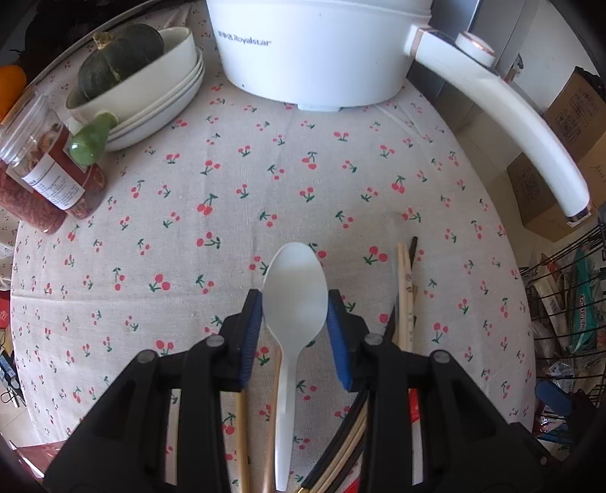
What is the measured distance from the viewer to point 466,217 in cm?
16.4

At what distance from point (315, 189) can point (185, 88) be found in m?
0.157

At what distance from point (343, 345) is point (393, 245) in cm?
9.9

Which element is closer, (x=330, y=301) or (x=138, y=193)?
(x=330, y=301)

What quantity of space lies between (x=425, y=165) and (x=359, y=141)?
66 mm

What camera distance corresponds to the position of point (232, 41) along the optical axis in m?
0.140

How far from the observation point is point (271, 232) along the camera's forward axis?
6.16 inches

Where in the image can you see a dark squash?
(117, 61)

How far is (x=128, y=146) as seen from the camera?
0.605 ft

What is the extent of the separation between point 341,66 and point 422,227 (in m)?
0.143

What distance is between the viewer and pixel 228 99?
0.205 m

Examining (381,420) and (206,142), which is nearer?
(381,420)

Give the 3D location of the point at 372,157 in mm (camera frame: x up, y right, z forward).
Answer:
(69, 68, 182)

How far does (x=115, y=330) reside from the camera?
12.6cm

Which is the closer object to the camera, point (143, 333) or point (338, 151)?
point (143, 333)

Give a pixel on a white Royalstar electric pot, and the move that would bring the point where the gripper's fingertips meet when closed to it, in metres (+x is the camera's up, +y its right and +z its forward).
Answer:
[314, 53], offset (0.174, 0.017, 0.004)

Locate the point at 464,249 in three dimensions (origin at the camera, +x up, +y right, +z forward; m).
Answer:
(-0.009, 0.142, 0.154)

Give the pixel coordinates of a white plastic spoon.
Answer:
[294, 303]

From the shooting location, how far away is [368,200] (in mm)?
167

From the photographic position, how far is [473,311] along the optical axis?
135 millimetres

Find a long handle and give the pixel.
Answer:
(504, 114)
